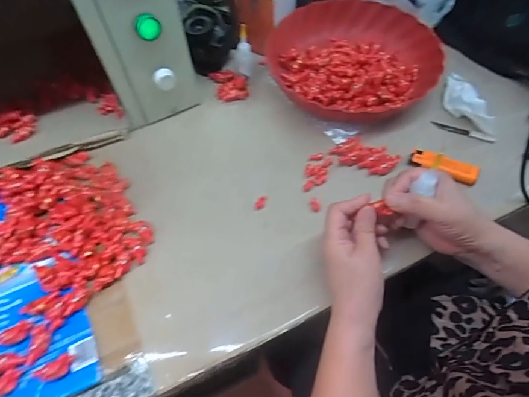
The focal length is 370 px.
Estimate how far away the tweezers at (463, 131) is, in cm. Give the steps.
Opposite edges: (430, 122), (496, 140)
Real size across the view ≈ 9.3 cm
Apparent size = √((496 − 430)² + (140 − 122)²) = 68 px
Distance from the camera = focal length × real size / apparent size = 370 × 9.3 / 68 = 50.6 cm
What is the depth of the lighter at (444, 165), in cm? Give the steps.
Opposite edges: (410, 155), (478, 177)
Real size across the view ≈ 9.0 cm
Apparent size = √((478 − 410)² + (177 − 155)²) = 71 px
Distance from the camera = focal length × real size / apparent size = 370 × 9.0 / 71 = 46.9 cm
